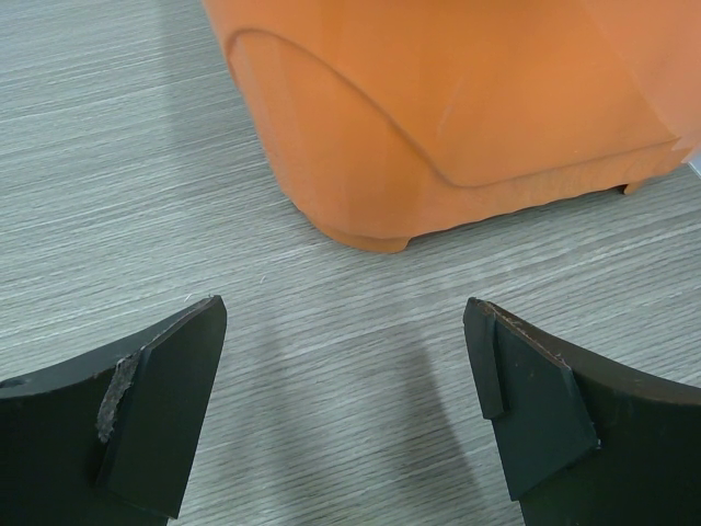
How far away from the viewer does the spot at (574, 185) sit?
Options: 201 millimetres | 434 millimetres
201 millimetres
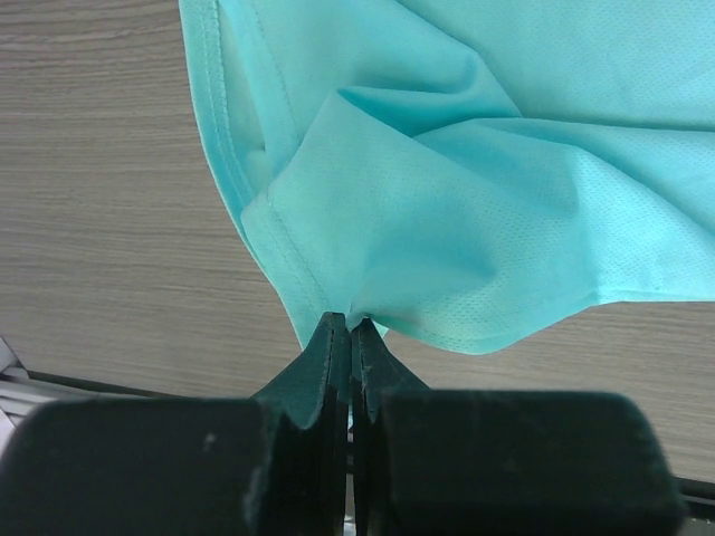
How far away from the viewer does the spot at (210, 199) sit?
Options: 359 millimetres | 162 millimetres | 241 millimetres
241 millimetres
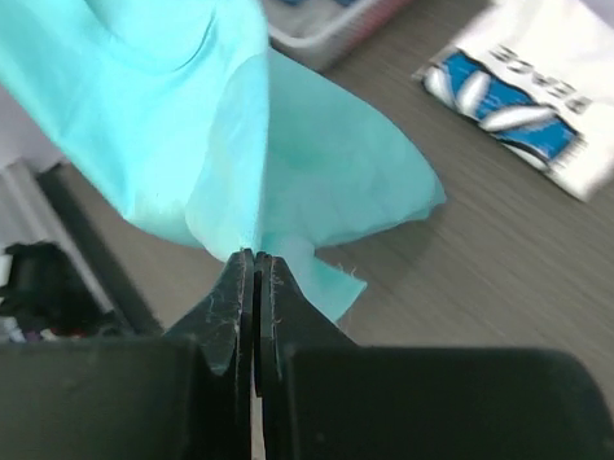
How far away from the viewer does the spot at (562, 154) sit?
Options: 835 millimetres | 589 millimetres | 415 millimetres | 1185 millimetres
589 millimetres
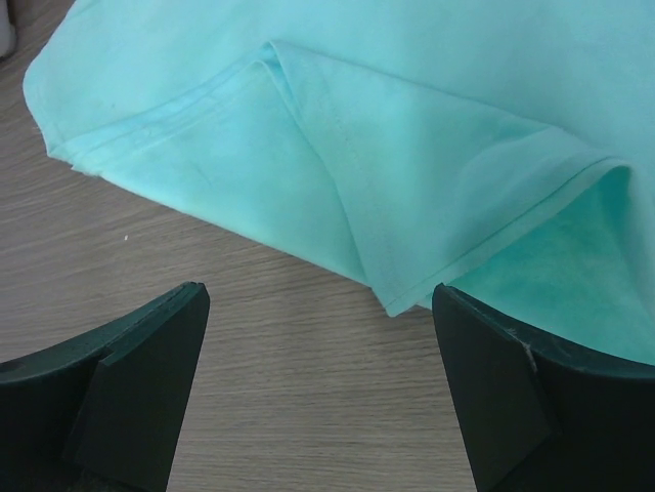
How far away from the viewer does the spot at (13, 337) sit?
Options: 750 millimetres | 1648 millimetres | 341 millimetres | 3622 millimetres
341 millimetres
